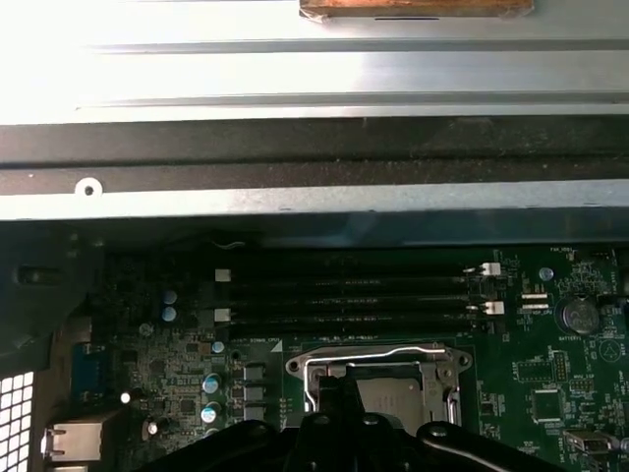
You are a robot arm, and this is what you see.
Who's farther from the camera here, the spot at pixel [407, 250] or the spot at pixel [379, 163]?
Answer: The spot at pixel [407, 250]
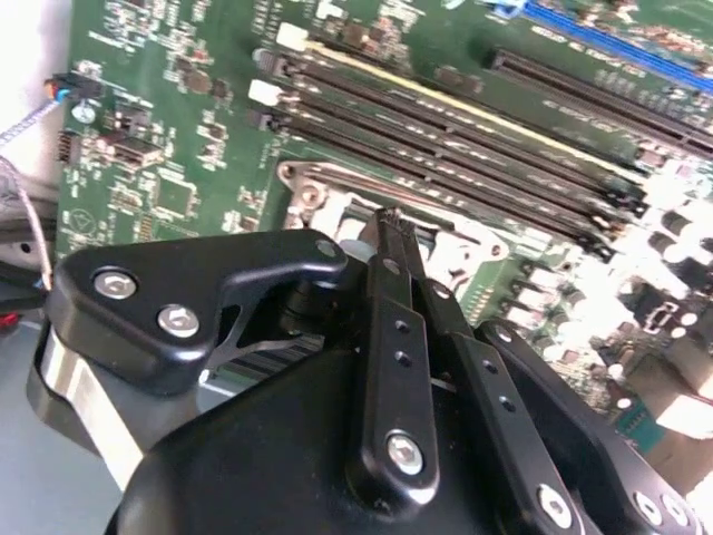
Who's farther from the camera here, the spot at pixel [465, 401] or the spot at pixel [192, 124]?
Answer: The spot at pixel [192, 124]
